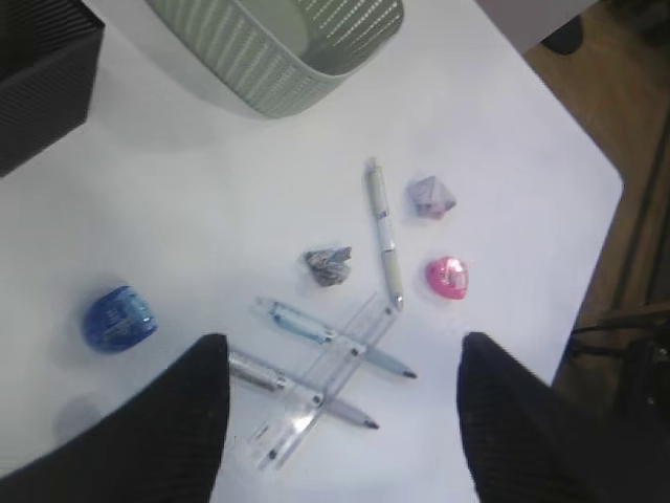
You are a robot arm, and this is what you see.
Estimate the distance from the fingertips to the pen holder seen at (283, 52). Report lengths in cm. 29.1 centimeters.
